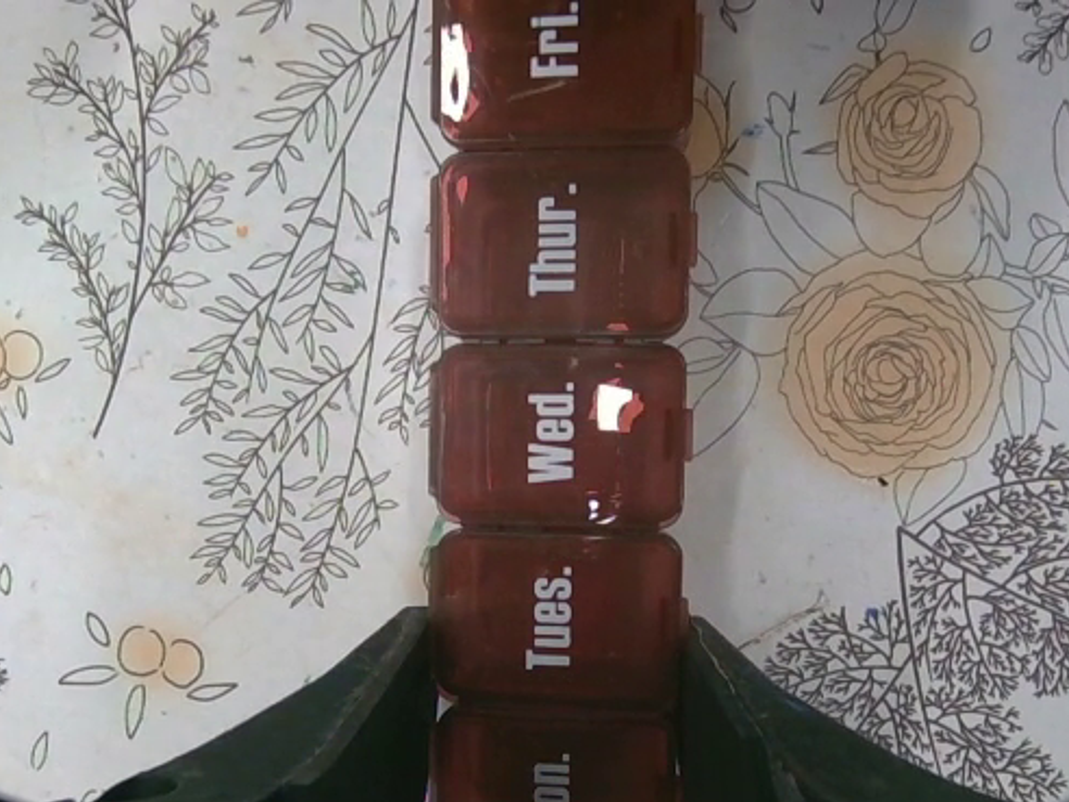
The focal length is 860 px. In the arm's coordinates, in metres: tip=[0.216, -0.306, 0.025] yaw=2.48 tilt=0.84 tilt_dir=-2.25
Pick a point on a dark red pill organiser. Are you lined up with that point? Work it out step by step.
Dark red pill organiser: pixel (559, 435)
Spot straight below the gripper: (555, 632)
Gap right in the picture: about 0.000 m
Gap up in the picture: about 0.033 m
Picture right, in the arm's axes = (cos(yaw), sin(yaw)) = (cos(2.48), sin(2.48)) = (-0.789, 0.614)
Picture up, in the arm's axes = (-sin(yaw), cos(yaw)) = (-0.614, -0.789)
Move = gap right * picture right + gap up * picture up = 0.000 * (-0.789, 0.614) + 0.033 * (-0.614, -0.789) = (-0.020, -0.026) m
New position = tip + move = (0.216, -0.306) + (-0.020, -0.026) = (0.196, -0.332) m
Length of the move = sqrt((-0.020)^2 + (-0.026)^2) = 0.033 m
Lined up (within 0.02 m)? 0.033 >= 0.02, so no
